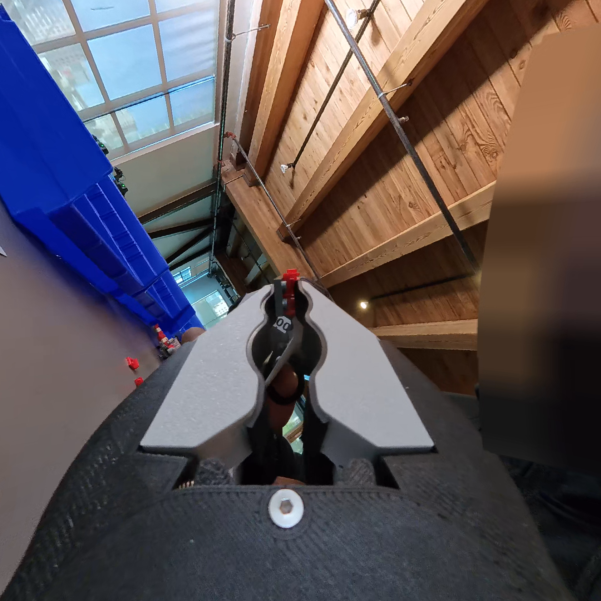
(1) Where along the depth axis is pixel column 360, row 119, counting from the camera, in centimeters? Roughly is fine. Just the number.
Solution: 279
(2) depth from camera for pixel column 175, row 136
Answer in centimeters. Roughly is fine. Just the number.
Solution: 423
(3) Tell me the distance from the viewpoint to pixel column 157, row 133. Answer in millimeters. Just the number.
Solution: 4024
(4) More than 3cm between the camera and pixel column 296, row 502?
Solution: yes
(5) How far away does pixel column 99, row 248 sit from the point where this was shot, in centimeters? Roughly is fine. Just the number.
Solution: 33
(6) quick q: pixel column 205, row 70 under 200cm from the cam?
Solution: no
